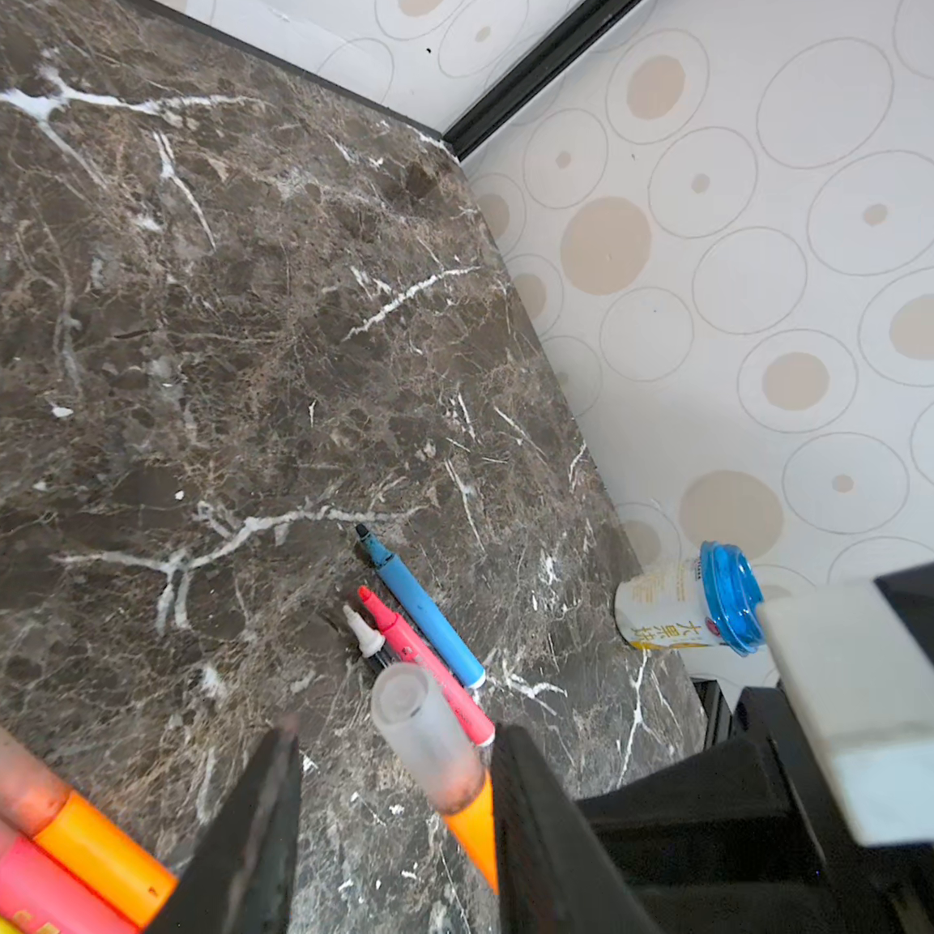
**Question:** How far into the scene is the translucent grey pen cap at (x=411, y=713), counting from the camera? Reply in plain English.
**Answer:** Along the camera's viewing axis, the translucent grey pen cap at (x=411, y=713) is 11.5 cm out.

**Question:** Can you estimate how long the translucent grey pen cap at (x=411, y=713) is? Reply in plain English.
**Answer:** In the real world, the longest dimension of the translucent grey pen cap at (x=411, y=713) is about 3.6 cm.

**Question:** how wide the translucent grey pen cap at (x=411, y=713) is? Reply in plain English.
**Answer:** Side to side, the width of the translucent grey pen cap at (x=411, y=713) is about 1.5 cm.

